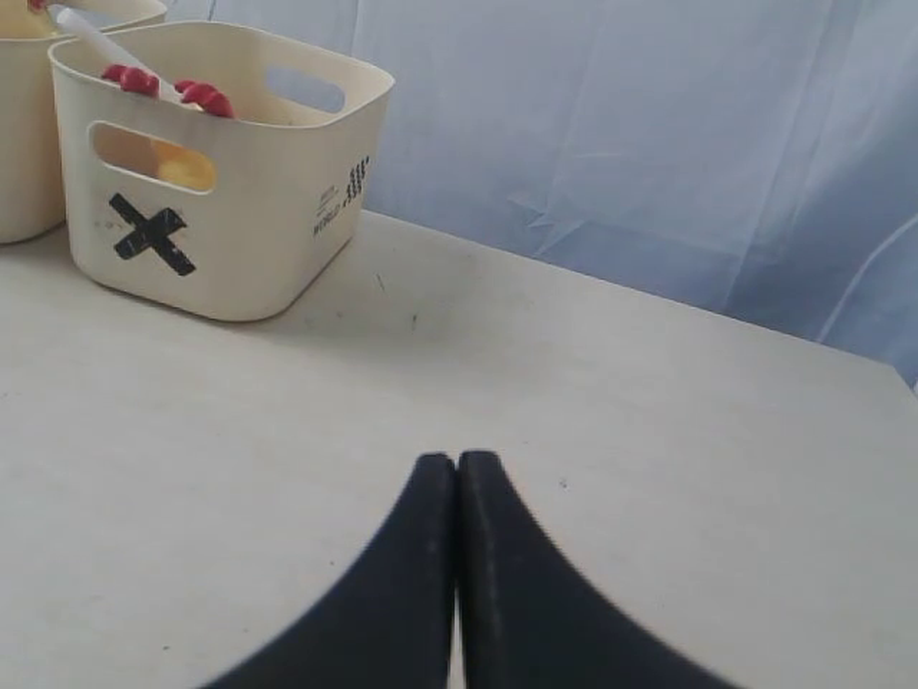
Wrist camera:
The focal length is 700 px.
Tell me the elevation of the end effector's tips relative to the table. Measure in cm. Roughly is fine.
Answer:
roughly 19 centimetres
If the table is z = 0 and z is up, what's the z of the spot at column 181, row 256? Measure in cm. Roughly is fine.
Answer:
roughly 5 centimetres
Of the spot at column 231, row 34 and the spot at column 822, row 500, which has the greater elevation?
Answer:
the spot at column 231, row 34
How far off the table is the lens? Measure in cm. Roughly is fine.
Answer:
roughly 28 centimetres
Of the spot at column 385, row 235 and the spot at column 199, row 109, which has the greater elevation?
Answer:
the spot at column 199, row 109
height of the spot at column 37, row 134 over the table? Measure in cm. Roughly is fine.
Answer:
roughly 9 centimetres
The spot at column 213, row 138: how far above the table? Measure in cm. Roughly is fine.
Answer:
roughly 13 centimetres
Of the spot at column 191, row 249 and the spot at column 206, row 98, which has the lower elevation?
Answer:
the spot at column 191, row 249
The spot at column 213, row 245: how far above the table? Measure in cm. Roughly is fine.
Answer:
roughly 6 centimetres
